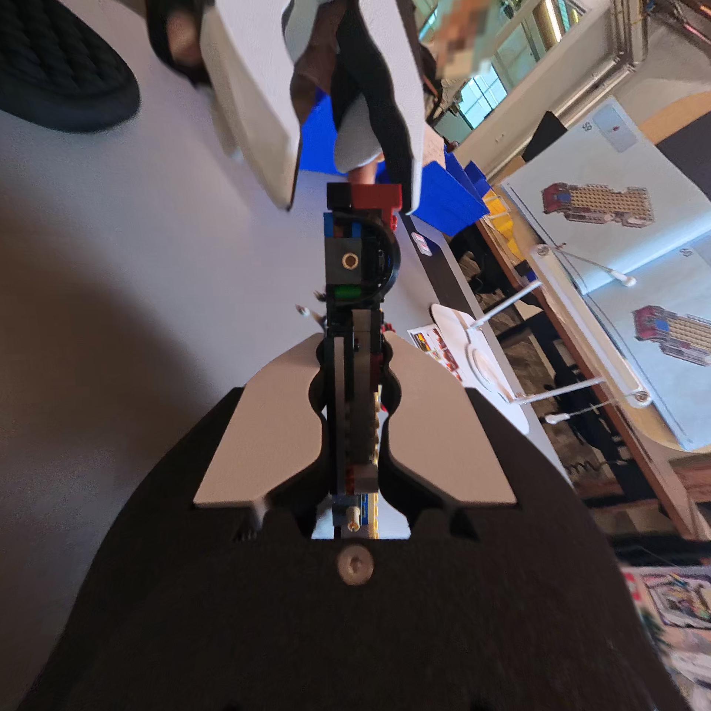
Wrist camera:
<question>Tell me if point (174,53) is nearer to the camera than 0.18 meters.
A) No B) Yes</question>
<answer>B</answer>
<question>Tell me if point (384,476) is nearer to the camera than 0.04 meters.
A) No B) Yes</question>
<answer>A</answer>
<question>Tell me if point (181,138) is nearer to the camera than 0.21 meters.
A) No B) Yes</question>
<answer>A</answer>
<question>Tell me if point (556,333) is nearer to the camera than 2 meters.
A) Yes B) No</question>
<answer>A</answer>
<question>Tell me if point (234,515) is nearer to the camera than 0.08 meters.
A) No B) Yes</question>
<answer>B</answer>
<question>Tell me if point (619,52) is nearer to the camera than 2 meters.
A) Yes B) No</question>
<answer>B</answer>
